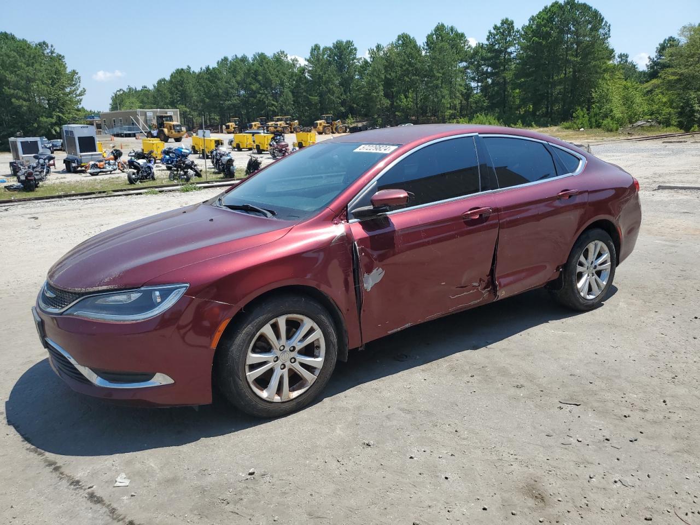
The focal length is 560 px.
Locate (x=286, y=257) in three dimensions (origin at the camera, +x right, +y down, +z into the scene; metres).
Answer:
(-0.38, -0.03, 3.34)

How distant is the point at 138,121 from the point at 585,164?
8290cm

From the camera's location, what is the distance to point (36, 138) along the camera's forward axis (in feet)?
87.9

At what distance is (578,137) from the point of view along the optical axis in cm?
4197

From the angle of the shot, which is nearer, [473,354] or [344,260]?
[344,260]

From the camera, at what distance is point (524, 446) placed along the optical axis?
3.10m

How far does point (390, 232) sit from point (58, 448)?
238cm

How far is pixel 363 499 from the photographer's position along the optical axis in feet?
8.82

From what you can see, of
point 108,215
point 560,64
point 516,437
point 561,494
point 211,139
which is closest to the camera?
point 561,494

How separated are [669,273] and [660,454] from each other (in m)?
3.96

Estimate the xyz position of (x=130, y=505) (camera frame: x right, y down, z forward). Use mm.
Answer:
(-1051, 1163, 2689)

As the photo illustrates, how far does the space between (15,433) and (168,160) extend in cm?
1995

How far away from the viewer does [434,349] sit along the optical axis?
14.6 ft

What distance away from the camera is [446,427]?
3.31 meters

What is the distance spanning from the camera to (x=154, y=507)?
2.67 metres

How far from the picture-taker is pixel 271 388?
11.0 ft

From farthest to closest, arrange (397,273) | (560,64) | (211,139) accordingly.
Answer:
(560,64) > (211,139) > (397,273)

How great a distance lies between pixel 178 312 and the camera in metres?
3.04

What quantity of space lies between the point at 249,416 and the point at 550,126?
61.1 m

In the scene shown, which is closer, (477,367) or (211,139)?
(477,367)

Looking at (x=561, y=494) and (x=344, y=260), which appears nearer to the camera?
(x=561, y=494)

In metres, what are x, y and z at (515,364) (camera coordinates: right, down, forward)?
(1.22, 0.75, 4.14)

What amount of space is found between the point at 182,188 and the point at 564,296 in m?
14.0
